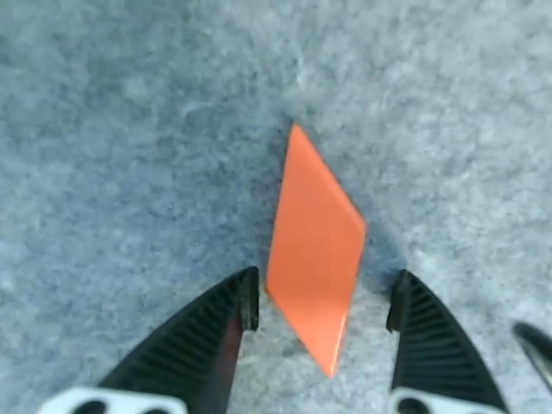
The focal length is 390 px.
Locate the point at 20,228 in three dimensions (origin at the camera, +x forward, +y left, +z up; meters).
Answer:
(0.120, 0.082, -0.006)

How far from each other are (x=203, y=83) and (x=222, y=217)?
0.128 feet

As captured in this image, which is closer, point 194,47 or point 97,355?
point 194,47

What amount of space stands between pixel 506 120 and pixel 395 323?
6.5 cm

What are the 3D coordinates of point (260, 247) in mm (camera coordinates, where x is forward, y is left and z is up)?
(119, 8, -12)

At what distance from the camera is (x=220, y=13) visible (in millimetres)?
106

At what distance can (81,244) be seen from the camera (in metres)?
0.121

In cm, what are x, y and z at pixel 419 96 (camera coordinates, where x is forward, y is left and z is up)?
(10.9, -3.7, 3.1)

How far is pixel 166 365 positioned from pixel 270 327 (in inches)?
1.76

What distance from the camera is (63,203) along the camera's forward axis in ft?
0.388

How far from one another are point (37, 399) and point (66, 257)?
5.4cm

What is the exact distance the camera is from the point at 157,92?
11.1 cm

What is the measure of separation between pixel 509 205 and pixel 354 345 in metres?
0.063

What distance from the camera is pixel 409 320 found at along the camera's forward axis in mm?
97

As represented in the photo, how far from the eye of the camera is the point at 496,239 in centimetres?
11.6

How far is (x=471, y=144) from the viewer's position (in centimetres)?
11.1

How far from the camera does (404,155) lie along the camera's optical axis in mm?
112

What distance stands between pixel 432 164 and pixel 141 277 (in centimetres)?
9.5

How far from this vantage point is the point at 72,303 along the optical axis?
0.409 feet
